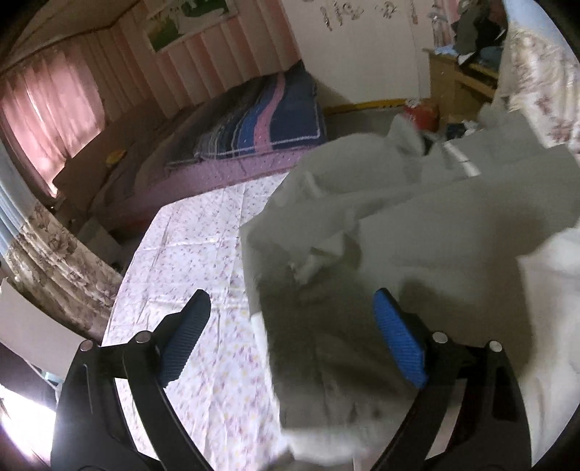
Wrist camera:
Is the flowered sheet near (x=189, y=246) out past 43 cm from the camera? (yes/no)
No.
In this picture, how far from the camera is point (x=453, y=313)?
9.9 cm.
